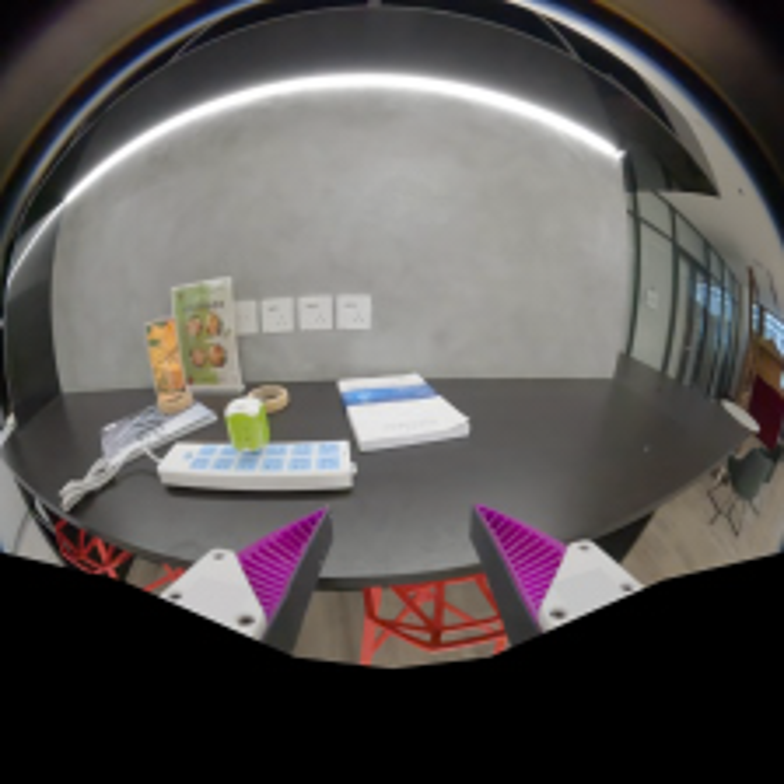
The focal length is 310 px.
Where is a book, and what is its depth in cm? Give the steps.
Location: (404, 411)
Edge pixels: (346, 415), (451, 408)
Size in pixels = √((451 − 346)² + (415 − 408)²) = 105 px
Actual size ≈ 21.9 cm
Distance = focal length × actual size / size in pixels = 310 × 21.9 / 105 = 64.7 cm
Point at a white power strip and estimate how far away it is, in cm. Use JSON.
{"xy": [257, 467], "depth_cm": 41.0}
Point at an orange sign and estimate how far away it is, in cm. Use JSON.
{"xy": [166, 355], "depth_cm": 57.2}
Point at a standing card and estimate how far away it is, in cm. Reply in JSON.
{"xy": [211, 327], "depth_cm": 68.8}
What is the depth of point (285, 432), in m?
0.574
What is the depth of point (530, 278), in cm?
78.9
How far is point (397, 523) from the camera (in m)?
0.369
